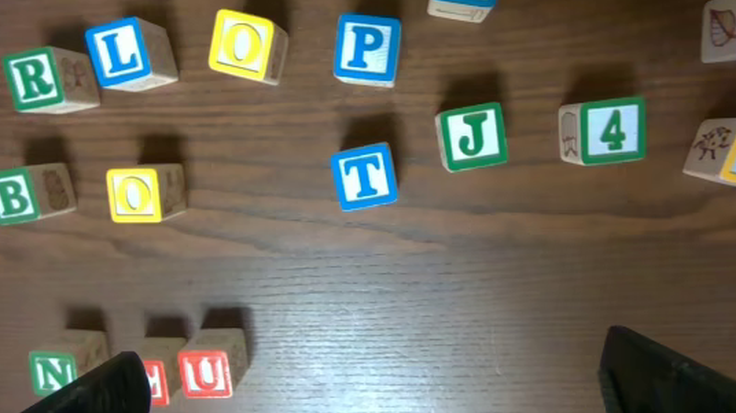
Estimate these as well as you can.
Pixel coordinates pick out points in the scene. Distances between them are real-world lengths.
pixel (x=103, y=143) to pixel (x=703, y=201) dist ... 13.7 in
line length pixel (x=175, y=69) to pixel (x=722, y=281) ... 13.2 in
Euclidean distance pixel (x=449, y=317) to pixel (x=558, y=310) ... 2.5 in
distance from camera to pixel (x=175, y=69) ... 10.0 in
depth to pixel (x=558, y=310) ... 10.4 in
